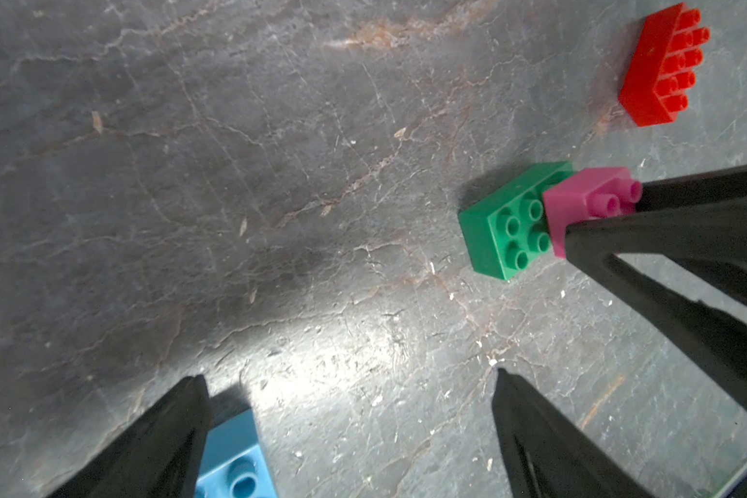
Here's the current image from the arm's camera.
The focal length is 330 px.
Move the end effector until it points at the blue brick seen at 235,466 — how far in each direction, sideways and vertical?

left by 3.6 cm, then down by 2.6 cm

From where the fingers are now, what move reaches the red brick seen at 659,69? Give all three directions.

right by 19.0 cm, then up by 7.4 cm, then forward by 15.0 cm

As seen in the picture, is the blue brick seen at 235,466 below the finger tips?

yes

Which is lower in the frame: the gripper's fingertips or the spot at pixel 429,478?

the spot at pixel 429,478

